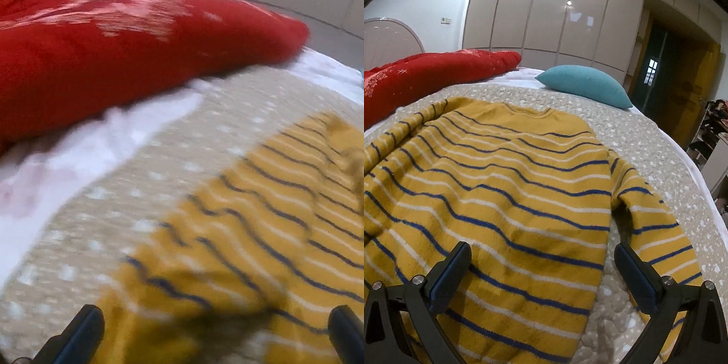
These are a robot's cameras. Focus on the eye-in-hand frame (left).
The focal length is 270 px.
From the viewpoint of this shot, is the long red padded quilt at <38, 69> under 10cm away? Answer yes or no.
no

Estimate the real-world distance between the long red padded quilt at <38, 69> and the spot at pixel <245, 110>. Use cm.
28.8cm

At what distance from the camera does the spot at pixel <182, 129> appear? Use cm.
32.5cm

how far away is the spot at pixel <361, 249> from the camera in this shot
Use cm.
20.2cm

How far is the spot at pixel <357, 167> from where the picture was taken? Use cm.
28.8cm

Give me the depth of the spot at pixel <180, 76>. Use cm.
42.0cm

